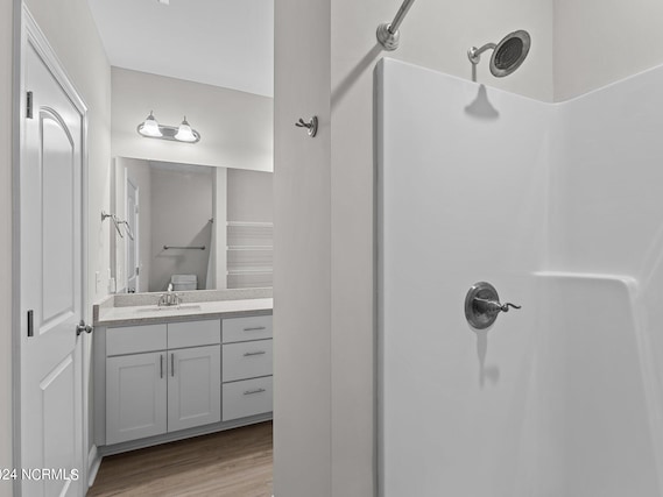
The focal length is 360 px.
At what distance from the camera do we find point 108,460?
2420mm

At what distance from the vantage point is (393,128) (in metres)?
1.04

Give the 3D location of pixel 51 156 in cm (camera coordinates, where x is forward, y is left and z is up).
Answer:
(154, 114, 38)

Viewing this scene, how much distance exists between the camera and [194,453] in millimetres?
2475

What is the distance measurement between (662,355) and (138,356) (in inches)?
106

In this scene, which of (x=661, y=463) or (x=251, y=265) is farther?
(x=251, y=265)

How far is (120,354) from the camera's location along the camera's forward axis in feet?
7.91

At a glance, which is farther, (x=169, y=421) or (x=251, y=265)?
(x=251, y=265)

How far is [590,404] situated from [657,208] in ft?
2.25

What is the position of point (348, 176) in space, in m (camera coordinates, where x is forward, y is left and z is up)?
(1.03, -0.05, 0.20)

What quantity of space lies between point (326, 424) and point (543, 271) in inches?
37.3

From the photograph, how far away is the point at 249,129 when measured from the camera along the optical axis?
3.43 metres

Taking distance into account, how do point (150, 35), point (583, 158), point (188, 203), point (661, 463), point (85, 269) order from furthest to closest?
point (188, 203), point (150, 35), point (85, 269), point (583, 158), point (661, 463)

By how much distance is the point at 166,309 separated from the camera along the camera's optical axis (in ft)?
9.49

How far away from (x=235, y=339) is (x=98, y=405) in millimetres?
906

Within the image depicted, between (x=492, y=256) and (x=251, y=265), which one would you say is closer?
(x=492, y=256)

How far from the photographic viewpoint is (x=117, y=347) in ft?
7.89

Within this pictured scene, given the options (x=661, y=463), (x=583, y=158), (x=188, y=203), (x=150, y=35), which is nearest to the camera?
(x=661, y=463)

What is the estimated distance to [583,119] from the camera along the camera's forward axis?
4.13ft

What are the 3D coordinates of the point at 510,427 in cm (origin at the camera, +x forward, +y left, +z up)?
(123, -62, -62)

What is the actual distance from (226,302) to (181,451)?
1.17 meters

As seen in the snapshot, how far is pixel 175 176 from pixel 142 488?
226 cm

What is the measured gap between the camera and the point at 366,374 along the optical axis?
3.44ft
